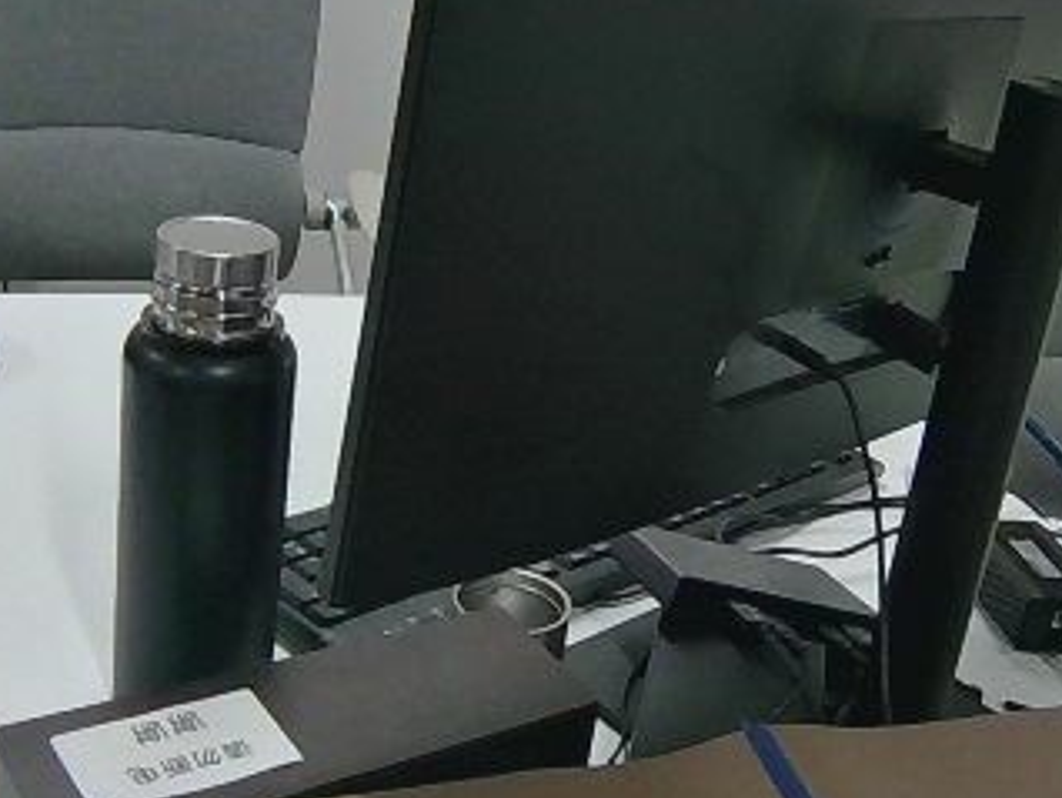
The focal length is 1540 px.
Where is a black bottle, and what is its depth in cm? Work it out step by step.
Pixel: (208, 355)
Endpoints: (122, 454), (285, 463)
Size in pixels = √((285 − 122)² + (463 − 454)²) = 163 px
Actual size ≈ 6.6 cm
Distance = focal length × actual size ÷ size in pixels = 1540 × 6.6 ÷ 163 = 62.4 cm
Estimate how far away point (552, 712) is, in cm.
63.3
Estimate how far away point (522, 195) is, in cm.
51.2
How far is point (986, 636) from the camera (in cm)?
87.0
